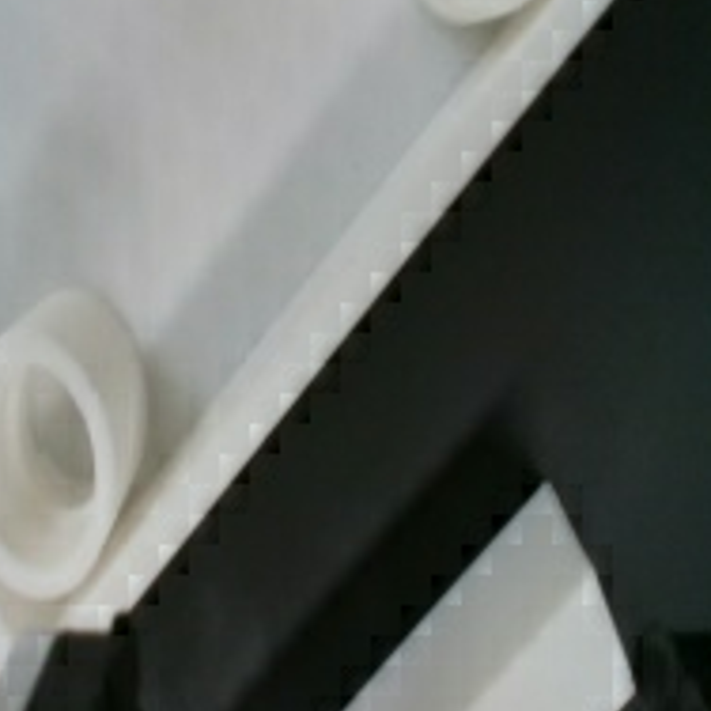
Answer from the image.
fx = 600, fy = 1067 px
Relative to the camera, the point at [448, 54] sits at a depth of 14cm.
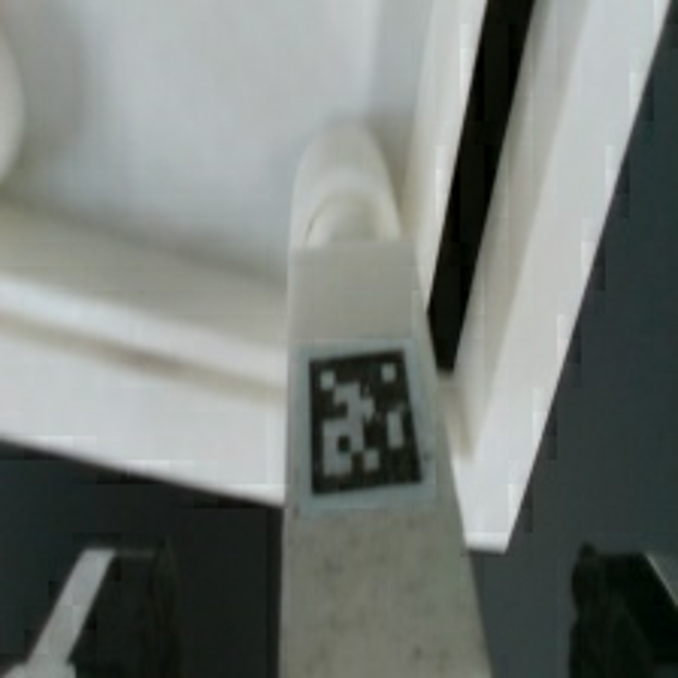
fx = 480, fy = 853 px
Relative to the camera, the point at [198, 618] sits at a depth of 22cm.
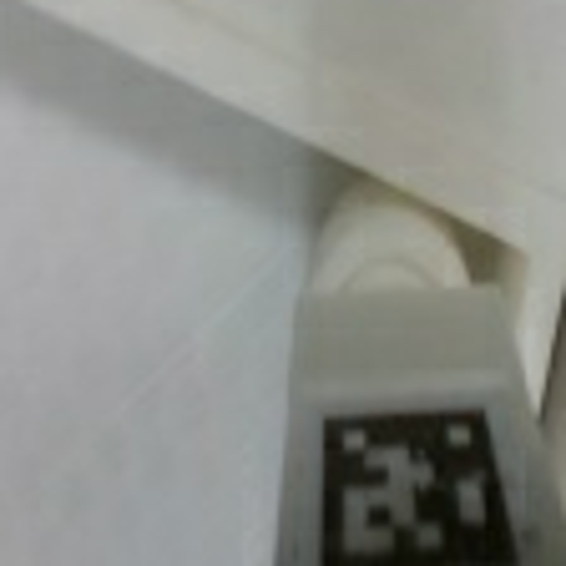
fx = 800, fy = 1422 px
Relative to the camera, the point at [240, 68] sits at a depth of 13cm.
